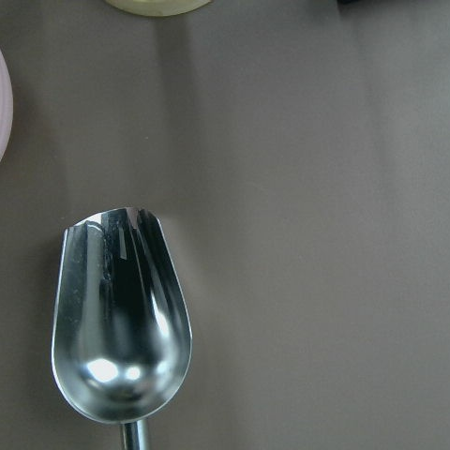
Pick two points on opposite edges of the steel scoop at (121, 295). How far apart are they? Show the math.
Physical size ≈ 15.1 cm
Endpoints: (121, 208), (121, 427)
Size in the image = 427 - 208 = 219 px
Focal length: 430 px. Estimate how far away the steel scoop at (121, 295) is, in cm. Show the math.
Depth = focal length × physical size / size in the image = 430 × 15.1 / 219 = 29.6 cm
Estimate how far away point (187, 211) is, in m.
0.331
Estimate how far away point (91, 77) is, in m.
0.331
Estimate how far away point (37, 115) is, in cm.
33.2
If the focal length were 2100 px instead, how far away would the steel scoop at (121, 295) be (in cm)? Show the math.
Depth = focal length × physical size / size in the image = 2100 × 15.1 / 219 = 144.8 cm
